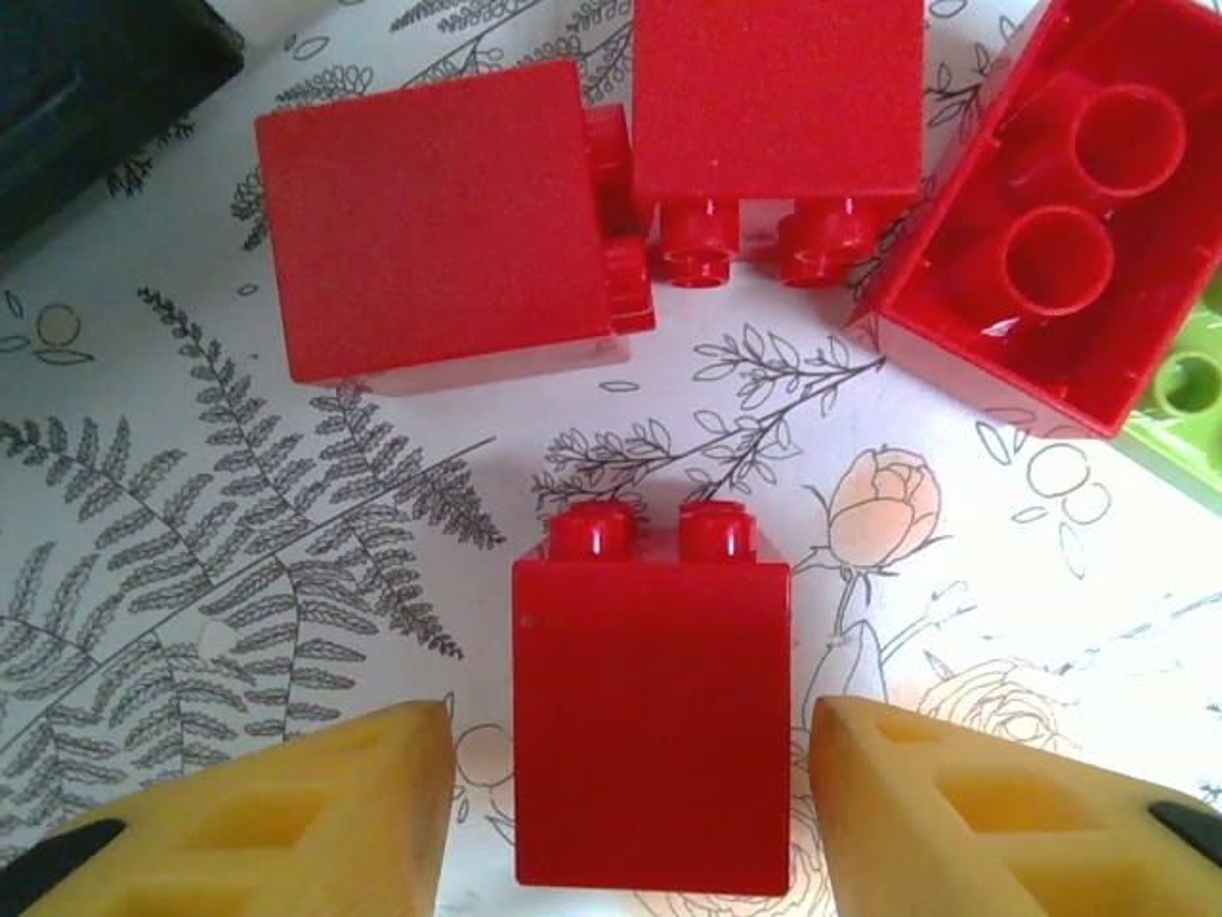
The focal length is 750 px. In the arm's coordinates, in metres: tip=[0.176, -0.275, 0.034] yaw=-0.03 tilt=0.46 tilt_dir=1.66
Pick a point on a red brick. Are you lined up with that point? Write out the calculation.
Red brick: pixel (653, 717)
Where the gripper would land: (631, 732)
Error right in the picture: about 0.003 m
Error up in the picture: about 0.005 m
Picture right, in the arm's axes = (cos(yaw), sin(yaw)) = (cos(-0.03), sin(-0.03)) = (1.000, -0.030)
Picture up, in the arm's axes = (-sin(yaw), cos(yaw)) = (0.030, 1.000)
Move = error right * picture right + error up * picture up = 0.003 * (1.000, -0.030) + 0.005 * (0.030, 1.000) = (0.003, 0.005) m
Target = tip + move = (0.176, -0.275) + (0.003, 0.005) = (0.179, -0.270) m
Length of the move = sqrt(0.003^2 + 0.005^2) = 0.006 m
Lined up (within 0.02 m)? 0.006 < 0.02, so yes
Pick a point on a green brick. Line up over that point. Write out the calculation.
Green brick: pixel (1175, 392)
Where the gripper would land: (631, 732)
Error right in the picture: about 0.072 m
Error up in the picture: about 0.042 m
Picture right, in the arm's axes = (cos(yaw), sin(yaw)) = (cos(-0.03), sin(-0.03)) = (1.000, -0.030)
Picture up, in the arm's axes = (-sin(yaw), cos(yaw)) = (0.030, 1.000)
Move = error right * picture right + error up * picture up = 0.072 * (1.000, -0.030) + 0.042 * (0.030, 1.000) = (0.073, 0.040) m
Target = tip + move = (0.176, -0.275) + (0.073, 0.040) = (0.249, -0.235) m
Length of the move = sqrt(0.073^2 + 0.040^2) = 0.083 m
Lined up to begin with (within 0.02 m)? 0.083 >= 0.02, so no
